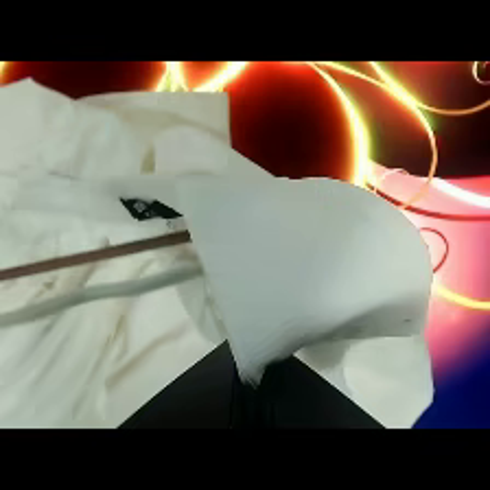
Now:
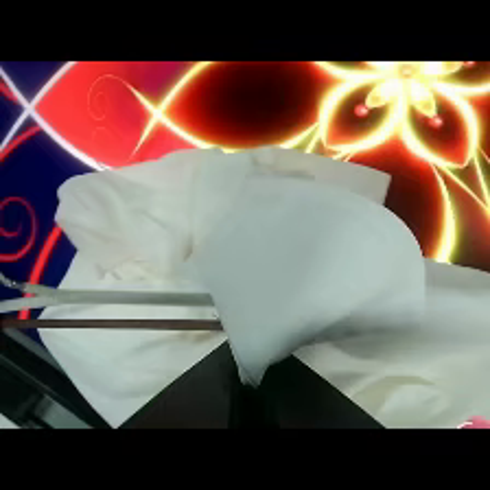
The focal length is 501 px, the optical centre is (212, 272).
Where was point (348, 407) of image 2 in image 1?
on the gripper
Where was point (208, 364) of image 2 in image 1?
on the gripper
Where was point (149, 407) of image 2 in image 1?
on the gripper
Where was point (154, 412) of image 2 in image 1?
on the gripper
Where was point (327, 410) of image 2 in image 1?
on the gripper
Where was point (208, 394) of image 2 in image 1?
on the gripper
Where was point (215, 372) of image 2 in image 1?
on the gripper
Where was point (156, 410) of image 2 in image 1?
on the gripper
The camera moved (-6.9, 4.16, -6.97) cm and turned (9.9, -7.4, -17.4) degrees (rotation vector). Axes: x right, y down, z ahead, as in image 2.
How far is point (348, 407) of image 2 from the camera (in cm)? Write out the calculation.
In image 1: it moves with the camera, so can't triangulate
Estimated depth ≈ 11.5 cm
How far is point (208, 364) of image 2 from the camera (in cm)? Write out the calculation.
In image 1: it moves with the camera, so can't triangulate
Estimated depth ≈ 14.4 cm
